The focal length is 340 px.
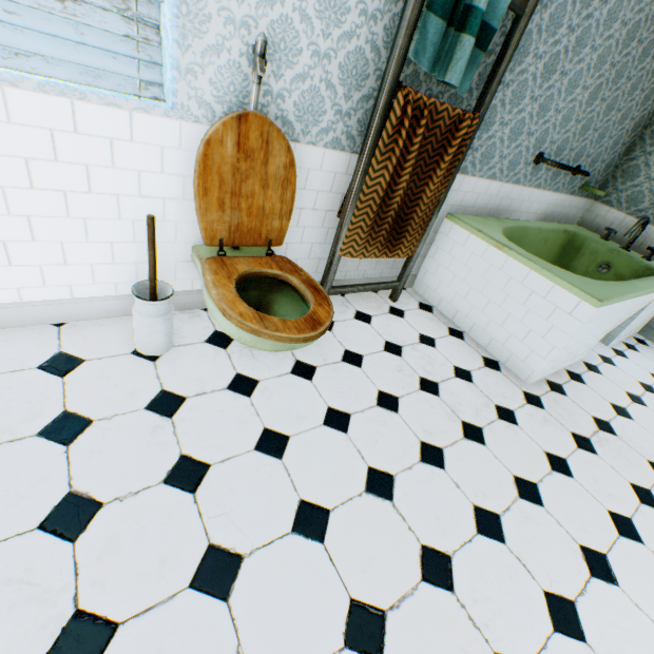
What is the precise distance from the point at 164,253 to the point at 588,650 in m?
2.78

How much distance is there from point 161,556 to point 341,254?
198cm

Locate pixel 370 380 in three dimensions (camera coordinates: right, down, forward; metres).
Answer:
(0.30, 0.36, 2.30)

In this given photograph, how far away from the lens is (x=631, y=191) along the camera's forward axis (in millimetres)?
4293

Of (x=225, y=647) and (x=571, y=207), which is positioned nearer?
(x=225, y=647)

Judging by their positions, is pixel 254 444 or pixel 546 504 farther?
pixel 546 504

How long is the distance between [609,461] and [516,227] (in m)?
2.41

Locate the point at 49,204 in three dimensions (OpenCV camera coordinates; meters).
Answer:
(-1.31, -0.58, 1.60)

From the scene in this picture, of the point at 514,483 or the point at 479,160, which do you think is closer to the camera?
the point at 514,483

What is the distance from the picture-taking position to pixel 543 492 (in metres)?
1.95

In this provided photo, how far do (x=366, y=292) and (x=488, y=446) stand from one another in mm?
1711

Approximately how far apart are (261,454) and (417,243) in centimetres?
210

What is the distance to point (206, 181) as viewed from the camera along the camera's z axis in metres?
1.74

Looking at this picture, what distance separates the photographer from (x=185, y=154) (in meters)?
1.76

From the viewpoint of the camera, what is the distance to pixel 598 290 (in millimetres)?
2519

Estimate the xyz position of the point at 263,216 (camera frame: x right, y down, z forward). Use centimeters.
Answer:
(-38, -65, 200)

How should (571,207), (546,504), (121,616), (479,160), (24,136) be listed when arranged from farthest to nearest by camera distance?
(571,207) → (479,160) → (546,504) → (24,136) → (121,616)

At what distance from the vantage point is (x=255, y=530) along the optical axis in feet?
4.58

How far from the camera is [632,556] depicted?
1773mm

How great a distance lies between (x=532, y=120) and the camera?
117 inches

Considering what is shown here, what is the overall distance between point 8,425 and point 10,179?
1.06m

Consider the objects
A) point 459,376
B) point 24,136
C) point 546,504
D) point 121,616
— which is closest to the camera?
point 121,616

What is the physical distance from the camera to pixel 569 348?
2.74 meters
